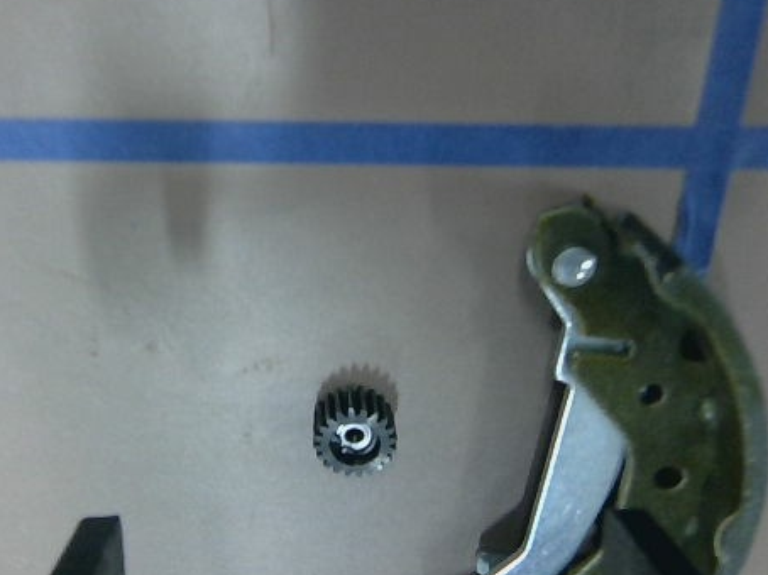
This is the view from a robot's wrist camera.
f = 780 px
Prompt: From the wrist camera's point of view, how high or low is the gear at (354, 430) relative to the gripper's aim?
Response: 0.2 inches up

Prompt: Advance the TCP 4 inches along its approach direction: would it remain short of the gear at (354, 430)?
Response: No

